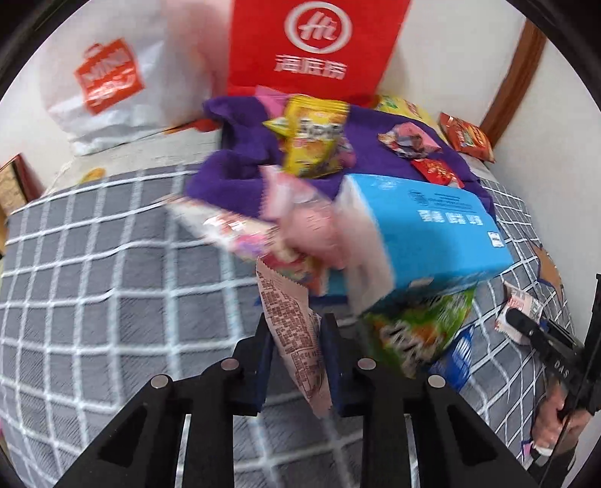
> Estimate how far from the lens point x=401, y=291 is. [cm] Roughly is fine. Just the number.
12
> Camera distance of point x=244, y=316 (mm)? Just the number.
138
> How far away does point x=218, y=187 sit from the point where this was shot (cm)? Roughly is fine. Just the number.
15
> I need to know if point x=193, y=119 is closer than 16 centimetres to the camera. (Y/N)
N
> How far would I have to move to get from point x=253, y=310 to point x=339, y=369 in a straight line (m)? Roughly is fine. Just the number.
0.08
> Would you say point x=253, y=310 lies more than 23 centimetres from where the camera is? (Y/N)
N
